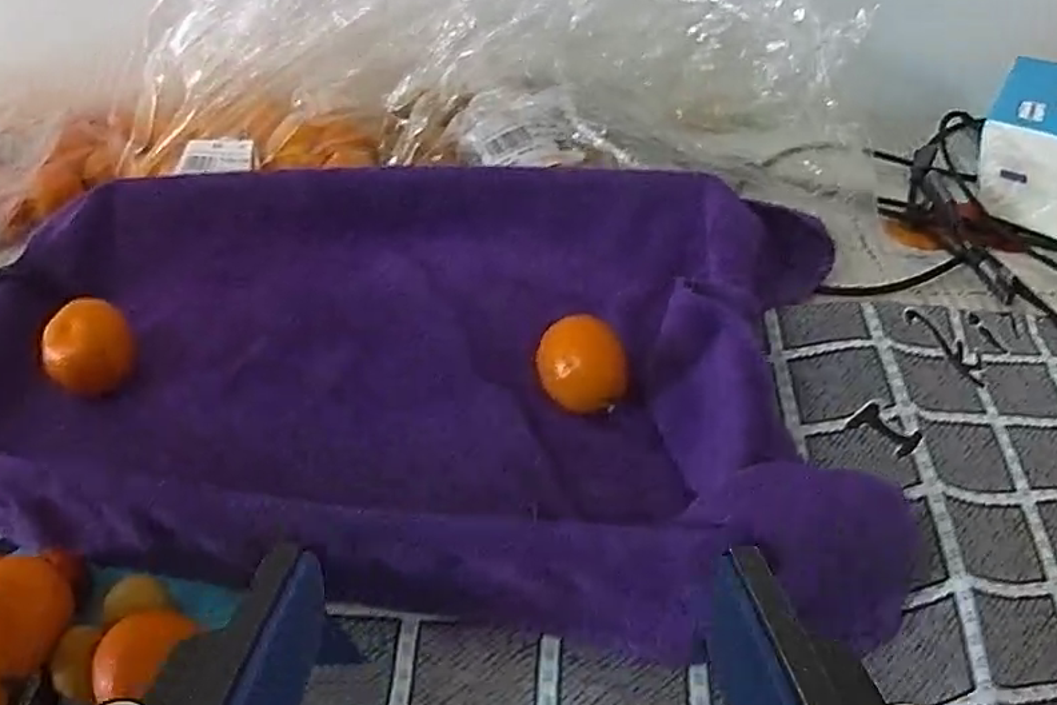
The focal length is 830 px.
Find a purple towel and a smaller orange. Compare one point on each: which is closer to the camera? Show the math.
Purple towel: at (331, 386), depth ≈ 31.8 cm
Smaller orange: at (582, 367), depth ≈ 28.4 cm
Comparison: 28.4 < 31.8
Closer: smaller orange
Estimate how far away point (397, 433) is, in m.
0.296
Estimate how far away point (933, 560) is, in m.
0.226
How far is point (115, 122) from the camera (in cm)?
46.7
